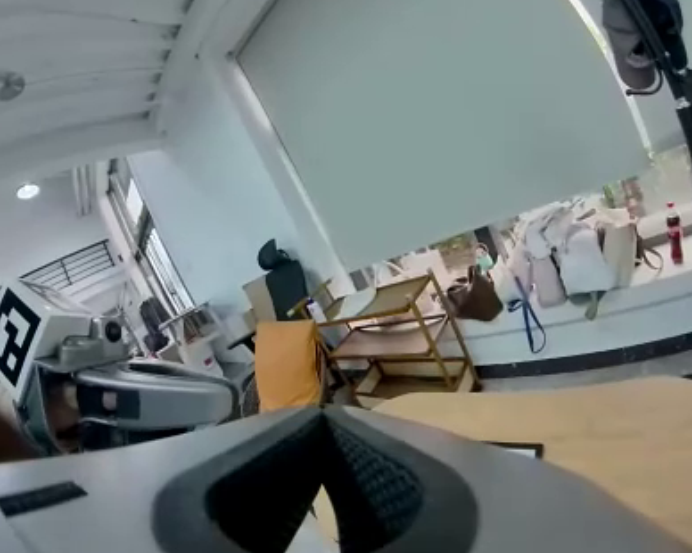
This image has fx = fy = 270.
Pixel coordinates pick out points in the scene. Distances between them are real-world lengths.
straight-line distance pixel (98, 136) to pixel (220, 49): 133 cm.
pixel (305, 252) camera depth: 167 cm.
camera range to pixel (98, 136): 166 cm.
pixel (416, 279) depth estimate: 124 cm.
measured depth of pixel (389, 59): 111 cm.
deeper object, pixel (220, 49) vs pixel (161, 405): Pixel (220, 49).
